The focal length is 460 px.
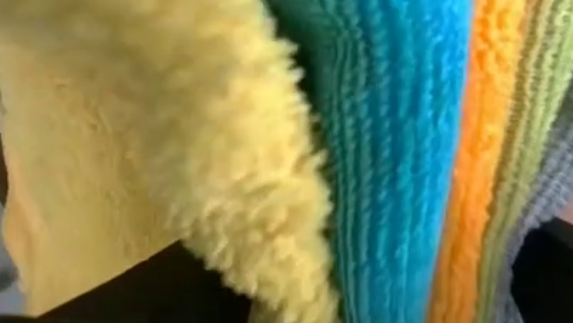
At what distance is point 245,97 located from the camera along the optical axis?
2.42 inches

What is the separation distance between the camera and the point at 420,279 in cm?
7.0

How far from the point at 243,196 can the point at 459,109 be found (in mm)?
32

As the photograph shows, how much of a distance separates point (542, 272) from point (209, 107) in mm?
66

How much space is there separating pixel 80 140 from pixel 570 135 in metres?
0.113

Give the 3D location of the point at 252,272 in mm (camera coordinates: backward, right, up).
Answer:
(-69, -5, -16)

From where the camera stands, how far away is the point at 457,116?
0.060m

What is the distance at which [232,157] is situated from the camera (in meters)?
0.064

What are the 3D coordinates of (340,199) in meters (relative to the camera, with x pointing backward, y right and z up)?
(-0.065, 0.008, -0.005)

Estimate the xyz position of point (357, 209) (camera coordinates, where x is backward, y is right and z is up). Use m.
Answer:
(-0.065, 0.010, -0.007)

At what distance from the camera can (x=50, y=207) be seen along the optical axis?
0.145m

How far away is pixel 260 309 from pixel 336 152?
1.08 inches

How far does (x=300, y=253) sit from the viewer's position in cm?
6.8

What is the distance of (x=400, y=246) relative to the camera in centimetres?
6.6

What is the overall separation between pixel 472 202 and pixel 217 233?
0.040 meters

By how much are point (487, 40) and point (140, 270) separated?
0.205ft

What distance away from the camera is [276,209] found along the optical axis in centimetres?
6.5

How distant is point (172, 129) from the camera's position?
0.217 ft

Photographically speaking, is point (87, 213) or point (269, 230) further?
point (87, 213)
